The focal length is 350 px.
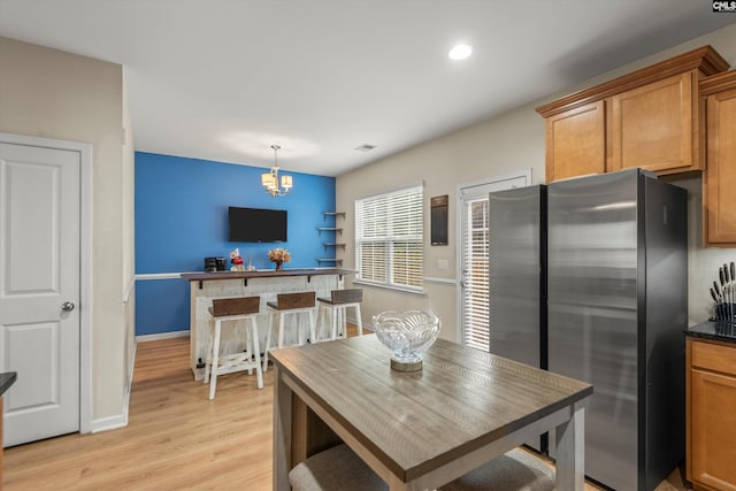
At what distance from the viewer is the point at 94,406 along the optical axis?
8.60 ft

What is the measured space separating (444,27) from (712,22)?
166 cm

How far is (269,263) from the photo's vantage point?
6125 millimetres

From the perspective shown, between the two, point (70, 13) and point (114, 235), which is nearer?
point (70, 13)

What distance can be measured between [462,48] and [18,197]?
10.6 feet

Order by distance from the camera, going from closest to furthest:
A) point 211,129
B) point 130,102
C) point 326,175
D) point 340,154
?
1. point 130,102
2. point 211,129
3. point 340,154
4. point 326,175

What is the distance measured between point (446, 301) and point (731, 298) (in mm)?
2505

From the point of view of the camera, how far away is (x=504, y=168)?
353 centimetres

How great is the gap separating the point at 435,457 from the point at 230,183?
5746 mm

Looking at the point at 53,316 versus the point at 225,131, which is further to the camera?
the point at 225,131

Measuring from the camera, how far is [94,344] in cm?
263

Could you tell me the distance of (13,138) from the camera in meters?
2.36

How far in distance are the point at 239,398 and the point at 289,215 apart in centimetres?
370

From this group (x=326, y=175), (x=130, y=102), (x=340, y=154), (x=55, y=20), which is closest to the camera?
(x=55, y=20)

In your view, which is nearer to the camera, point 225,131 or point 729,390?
point 729,390

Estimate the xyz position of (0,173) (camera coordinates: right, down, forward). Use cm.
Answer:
(-247, -49, 234)

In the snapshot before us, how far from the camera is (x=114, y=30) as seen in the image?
2.27 meters

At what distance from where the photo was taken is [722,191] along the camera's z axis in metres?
2.00

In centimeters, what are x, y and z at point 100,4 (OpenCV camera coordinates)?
(-156, -141, 203)

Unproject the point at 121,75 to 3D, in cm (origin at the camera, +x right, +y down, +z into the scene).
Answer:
(-191, -132, 269)

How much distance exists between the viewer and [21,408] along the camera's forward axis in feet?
7.89

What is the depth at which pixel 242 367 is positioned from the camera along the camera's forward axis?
3.50 m

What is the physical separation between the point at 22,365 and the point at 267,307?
2.08m
